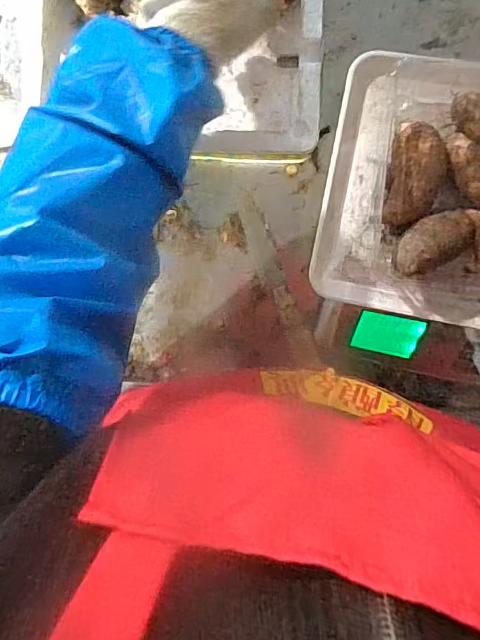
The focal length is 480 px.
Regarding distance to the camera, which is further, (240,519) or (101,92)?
(101,92)

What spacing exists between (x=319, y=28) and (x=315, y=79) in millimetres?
44

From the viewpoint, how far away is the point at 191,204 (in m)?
0.50

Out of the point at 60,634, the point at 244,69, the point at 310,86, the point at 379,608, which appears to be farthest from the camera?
the point at 244,69

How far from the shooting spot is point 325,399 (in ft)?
1.28

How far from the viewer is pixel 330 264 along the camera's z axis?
0.42m

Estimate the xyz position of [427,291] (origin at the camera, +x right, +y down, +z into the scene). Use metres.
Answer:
(0.155, -0.030, 0.427)

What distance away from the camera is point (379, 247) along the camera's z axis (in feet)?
1.39

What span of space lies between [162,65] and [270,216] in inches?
9.29

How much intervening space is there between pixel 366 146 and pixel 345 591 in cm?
32.7

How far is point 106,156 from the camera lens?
27.4cm

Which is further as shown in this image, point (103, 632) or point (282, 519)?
point (282, 519)

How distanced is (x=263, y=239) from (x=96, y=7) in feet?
0.96

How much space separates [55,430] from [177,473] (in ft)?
0.20

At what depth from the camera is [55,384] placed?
0.24 metres

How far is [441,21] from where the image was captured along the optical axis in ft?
1.45

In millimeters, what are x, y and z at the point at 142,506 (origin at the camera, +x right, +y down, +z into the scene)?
(-41, 73, 210)

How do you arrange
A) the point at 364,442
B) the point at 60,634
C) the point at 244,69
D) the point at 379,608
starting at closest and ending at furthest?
the point at 60,634 → the point at 379,608 → the point at 364,442 → the point at 244,69

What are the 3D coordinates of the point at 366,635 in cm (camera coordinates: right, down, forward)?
(3.9, 9.9, 18.4)

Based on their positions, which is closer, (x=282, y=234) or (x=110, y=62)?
(x=110, y=62)

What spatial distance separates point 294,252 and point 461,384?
0.691 feet

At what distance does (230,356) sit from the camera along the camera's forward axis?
532 millimetres

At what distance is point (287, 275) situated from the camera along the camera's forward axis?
50.5cm
